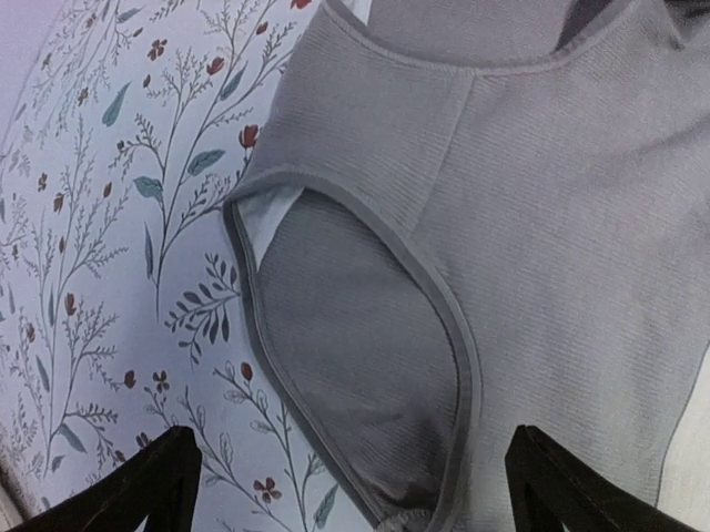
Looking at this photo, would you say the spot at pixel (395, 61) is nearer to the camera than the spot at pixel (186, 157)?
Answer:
Yes.
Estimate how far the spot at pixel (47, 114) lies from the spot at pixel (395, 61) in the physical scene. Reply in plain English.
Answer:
I'd say 0.292 metres.
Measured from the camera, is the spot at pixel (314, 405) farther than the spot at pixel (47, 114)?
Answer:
No.
